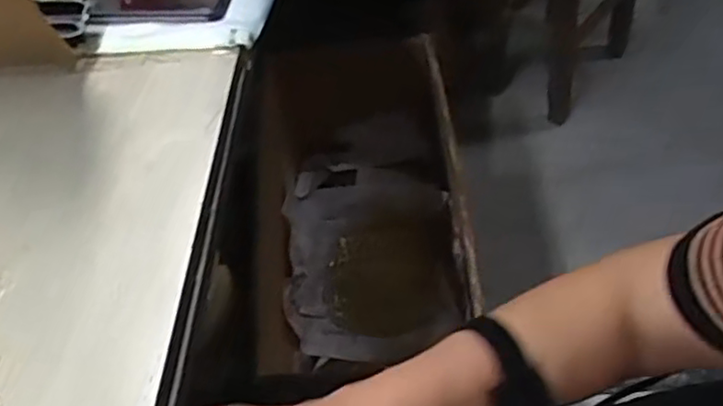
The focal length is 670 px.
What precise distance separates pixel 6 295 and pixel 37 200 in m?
0.093

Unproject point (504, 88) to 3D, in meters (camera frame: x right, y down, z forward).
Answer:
(0.380, -0.304, 1.775)

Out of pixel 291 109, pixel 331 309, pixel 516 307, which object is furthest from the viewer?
pixel 291 109

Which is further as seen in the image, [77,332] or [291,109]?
[291,109]

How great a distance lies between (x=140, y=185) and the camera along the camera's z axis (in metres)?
0.581

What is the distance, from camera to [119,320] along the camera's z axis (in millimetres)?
507

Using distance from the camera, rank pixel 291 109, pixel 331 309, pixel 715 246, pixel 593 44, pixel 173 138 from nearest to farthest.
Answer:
pixel 715 246 → pixel 173 138 → pixel 331 309 → pixel 291 109 → pixel 593 44

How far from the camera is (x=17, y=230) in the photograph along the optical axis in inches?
22.20

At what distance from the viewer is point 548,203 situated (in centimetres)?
150.5

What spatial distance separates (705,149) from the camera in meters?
1.715

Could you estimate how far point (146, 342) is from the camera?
490 mm

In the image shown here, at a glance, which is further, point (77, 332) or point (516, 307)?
point (77, 332)

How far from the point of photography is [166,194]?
57.1 cm

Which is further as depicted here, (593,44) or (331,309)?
(593,44)

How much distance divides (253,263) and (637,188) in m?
1.043

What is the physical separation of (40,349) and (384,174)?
35.35 inches

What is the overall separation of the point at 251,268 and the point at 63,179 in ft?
1.526

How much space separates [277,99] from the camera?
1390 mm

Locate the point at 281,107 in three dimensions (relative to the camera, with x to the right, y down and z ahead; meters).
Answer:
(-0.168, -0.201, 1.412)

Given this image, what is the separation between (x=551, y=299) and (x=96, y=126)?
0.444 m

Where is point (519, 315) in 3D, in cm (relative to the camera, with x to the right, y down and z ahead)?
(9.5, 6.8, 40.2)

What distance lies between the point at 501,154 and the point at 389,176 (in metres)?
0.318

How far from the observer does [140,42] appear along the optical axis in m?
0.707
